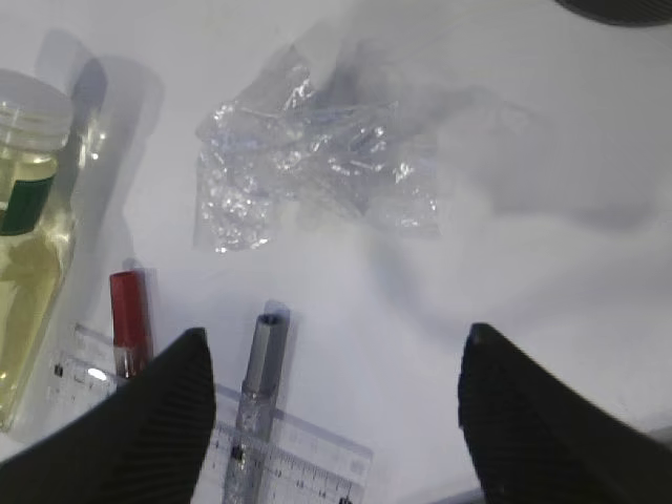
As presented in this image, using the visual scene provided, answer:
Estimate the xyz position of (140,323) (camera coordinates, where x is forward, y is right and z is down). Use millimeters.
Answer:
(243, -93, 43)

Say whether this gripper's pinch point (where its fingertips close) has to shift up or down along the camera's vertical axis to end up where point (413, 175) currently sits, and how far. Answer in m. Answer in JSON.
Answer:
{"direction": "up", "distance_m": 0.046}

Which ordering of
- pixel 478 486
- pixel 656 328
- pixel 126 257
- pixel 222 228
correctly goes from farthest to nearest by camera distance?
pixel 126 257, pixel 222 228, pixel 478 486, pixel 656 328

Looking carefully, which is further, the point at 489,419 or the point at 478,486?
the point at 478,486

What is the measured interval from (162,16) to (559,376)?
212 mm

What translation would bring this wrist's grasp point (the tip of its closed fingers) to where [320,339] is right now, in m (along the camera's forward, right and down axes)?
(0.095, -0.006, 0.020)

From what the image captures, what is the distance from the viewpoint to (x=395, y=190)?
194mm

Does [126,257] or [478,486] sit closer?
[478,486]

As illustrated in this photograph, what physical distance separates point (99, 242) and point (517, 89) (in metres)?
0.201

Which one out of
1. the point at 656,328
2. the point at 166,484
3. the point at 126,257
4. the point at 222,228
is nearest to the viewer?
the point at 166,484

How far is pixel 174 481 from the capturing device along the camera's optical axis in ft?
0.310

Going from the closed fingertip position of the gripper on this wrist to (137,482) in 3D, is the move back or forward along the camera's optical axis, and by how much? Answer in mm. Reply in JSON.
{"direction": "back", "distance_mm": 44}

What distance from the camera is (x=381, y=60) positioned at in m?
0.189

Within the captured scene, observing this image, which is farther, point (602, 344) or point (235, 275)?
point (235, 275)

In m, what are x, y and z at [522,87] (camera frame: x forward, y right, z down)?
(0.174, 0.062, -0.048)

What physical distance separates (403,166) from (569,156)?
0.056m

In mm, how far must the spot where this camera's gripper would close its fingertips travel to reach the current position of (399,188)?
87

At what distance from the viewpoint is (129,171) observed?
0.785ft

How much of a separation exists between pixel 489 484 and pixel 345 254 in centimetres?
11.5

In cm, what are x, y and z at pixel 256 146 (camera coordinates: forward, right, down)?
(21.3, -3.4, -3.5)

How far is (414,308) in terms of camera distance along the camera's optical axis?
19.9 centimetres

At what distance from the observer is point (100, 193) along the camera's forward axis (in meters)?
0.248

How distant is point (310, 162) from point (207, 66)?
0.200ft

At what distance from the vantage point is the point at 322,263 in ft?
0.689

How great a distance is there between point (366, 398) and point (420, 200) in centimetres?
8.5

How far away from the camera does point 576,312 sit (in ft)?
0.582

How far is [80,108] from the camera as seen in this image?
245 millimetres
